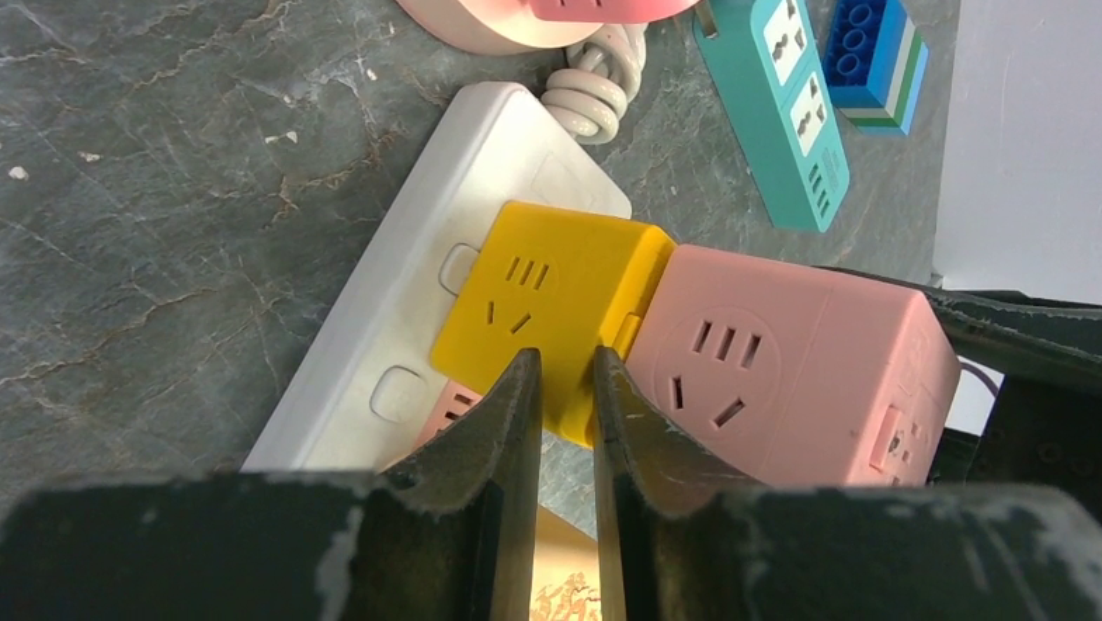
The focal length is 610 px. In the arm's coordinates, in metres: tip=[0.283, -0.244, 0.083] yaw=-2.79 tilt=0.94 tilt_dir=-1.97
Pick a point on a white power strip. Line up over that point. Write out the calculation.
White power strip: at (416, 298)
Spot straight below the gripper: (471, 325)
Offset right in the picture ~ -0.010 m
Offset up in the picture ~ 0.008 m
Picture right, in the arm's axes = (cos(yaw), sin(yaw)) = (cos(-2.79), sin(-2.79)) = (-0.939, -0.344)
Picture up, in the arm's axes = (-sin(yaw), cos(yaw)) = (0.344, -0.939)
Move = offset right * picture right + offset up * picture up = -0.010 * (-0.939, -0.344) + 0.008 * (0.344, -0.939) = (0.012, -0.004) m
New position = tip + move = (0.283, -0.244) + (0.012, -0.004) = (0.295, -0.248) m
Length of the move = sqrt(0.012**2 + (-0.004)**2) = 0.013 m
Lined up before moving (within 0.02 m)? 0.013 < 0.02, so yes
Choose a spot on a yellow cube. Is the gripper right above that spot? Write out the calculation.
Yellow cube: at (556, 291)
Spot straight below the gripper: (471, 325)
Offset right in the picture ~ 0.013 m
Offset up in the picture ~ 0.012 m
Picture right, in the arm's axes = (cos(yaw), sin(yaw)) = (cos(-2.79), sin(-2.79)) = (-0.939, -0.344)
Picture up, in the arm's axes = (-sin(yaw), cos(yaw)) = (0.344, -0.939)
Move = offset right * picture right + offset up * picture up = 0.013 * (-0.939, -0.344) + 0.012 * (0.344, -0.939) = (-0.008, -0.016) m
New position = tip + move = (0.283, -0.244) + (-0.008, -0.016) = (0.275, -0.260) m
Length of the move = sqrt((-0.008)**2 + (-0.016)**2) = 0.018 m
Lined up (within 0.02 m)? 0.018 < 0.02, so yes
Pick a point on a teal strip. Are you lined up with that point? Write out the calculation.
Teal strip: at (795, 87)
Spot straight below the gripper: (471, 325)
Offset right in the picture ~ 0.214 m
Offset up in the picture ~ 0.077 m
Picture right, in the arm's axes = (cos(yaw), sin(yaw)) = (cos(-2.79), sin(-2.79)) = (-0.939, -0.344)
Picture up, in the arm's axes = (-sin(yaw), cos(yaw)) = (0.344, -0.939)
Move = offset right * picture right + offset up * picture up = 0.214 * (-0.939, -0.344) + 0.077 * (0.344, -0.939) = (-0.174, -0.146) m
New position = tip + move = (0.283, -0.244) + (-0.174, -0.146) = (0.109, -0.390) m
Length of the move = sqrt((-0.174)**2 + (-0.146)**2) = 0.227 m
Lined up (within 0.02 m)? 0.227 >= 0.02, so no
